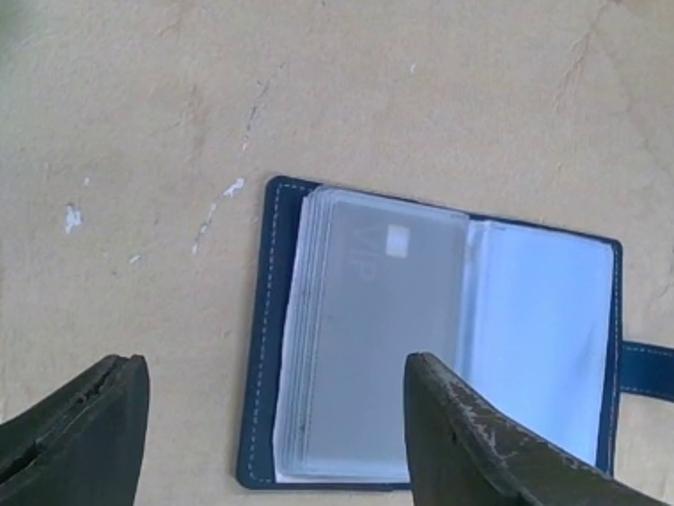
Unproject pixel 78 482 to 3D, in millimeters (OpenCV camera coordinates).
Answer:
(-35, 31, 101)

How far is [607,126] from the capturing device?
1.090 ft

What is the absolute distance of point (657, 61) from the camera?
349mm

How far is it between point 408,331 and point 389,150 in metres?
0.068

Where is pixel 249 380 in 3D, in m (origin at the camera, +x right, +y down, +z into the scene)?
(-0.029, 0.042, 0.249)

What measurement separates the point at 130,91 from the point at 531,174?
0.532 feet

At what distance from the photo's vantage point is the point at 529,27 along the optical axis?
31.8 cm

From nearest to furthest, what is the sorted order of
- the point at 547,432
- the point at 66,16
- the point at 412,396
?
the point at 412,396
the point at 66,16
the point at 547,432

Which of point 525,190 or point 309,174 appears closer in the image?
point 309,174

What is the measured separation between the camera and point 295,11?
27.2cm

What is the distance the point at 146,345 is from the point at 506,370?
0.433 ft

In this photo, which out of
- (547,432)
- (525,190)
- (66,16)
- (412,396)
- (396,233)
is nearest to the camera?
(412,396)

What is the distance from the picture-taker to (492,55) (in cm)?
30.9

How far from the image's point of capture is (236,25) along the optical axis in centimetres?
26.2

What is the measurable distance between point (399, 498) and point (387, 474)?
18mm

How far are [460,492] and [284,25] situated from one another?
0.208 meters

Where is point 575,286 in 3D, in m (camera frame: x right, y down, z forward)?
(0.093, 0.013, 0.301)

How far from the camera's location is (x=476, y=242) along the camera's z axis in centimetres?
28.4

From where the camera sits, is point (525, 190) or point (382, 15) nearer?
point (382, 15)

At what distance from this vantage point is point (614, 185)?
0.331 m

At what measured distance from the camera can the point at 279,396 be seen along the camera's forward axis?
0.816 ft

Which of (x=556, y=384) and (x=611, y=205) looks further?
(x=611, y=205)

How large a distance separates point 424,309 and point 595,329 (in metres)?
0.077
